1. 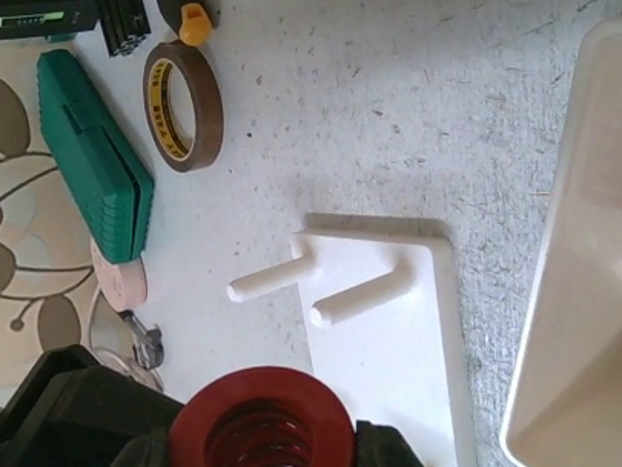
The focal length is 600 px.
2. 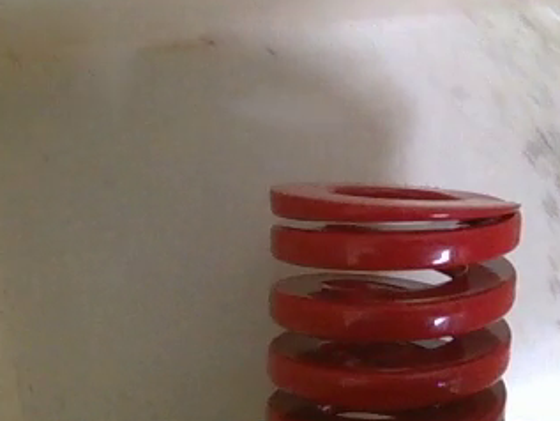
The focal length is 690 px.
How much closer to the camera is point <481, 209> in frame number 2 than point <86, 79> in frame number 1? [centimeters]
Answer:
55.6 cm.
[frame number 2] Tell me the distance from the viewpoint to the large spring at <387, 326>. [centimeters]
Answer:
Roughly 7.8 cm.
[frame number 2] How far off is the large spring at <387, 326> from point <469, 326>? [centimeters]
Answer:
Roughly 1.0 cm.
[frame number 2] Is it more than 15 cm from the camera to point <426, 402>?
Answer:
No.
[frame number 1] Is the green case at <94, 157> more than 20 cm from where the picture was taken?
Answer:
Yes.
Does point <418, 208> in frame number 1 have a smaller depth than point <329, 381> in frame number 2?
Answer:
No.
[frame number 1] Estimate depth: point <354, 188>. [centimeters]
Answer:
Roughly 34.7 cm.
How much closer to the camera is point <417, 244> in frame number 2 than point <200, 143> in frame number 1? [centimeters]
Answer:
36.6 cm.
